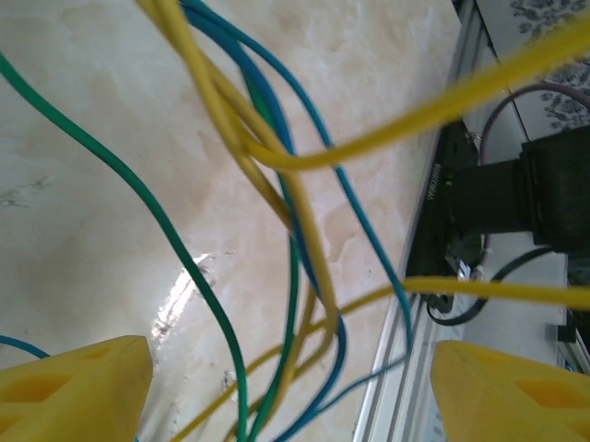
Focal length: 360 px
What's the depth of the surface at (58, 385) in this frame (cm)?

7.2 centimetres.

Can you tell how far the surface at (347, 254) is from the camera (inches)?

9.2 inches.

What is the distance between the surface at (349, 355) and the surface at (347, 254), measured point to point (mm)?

63 millimetres.

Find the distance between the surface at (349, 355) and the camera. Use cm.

22.6 centimetres.

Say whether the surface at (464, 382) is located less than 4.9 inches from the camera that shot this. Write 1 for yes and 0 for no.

1

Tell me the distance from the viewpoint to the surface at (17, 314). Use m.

0.113 metres.

